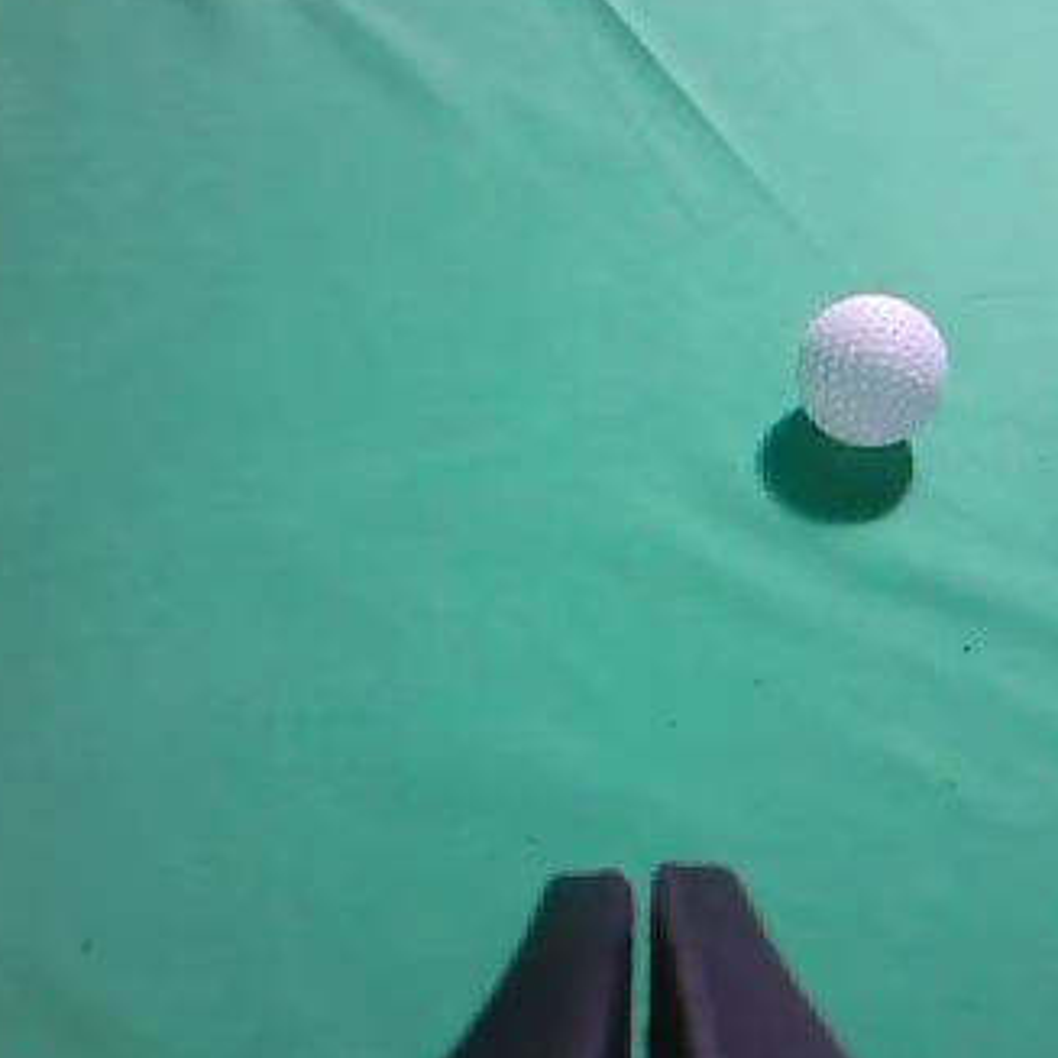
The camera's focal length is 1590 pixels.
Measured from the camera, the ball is 407 millimeters away.
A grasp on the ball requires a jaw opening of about 39 millimeters.
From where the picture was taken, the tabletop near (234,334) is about 446 millimeters away.
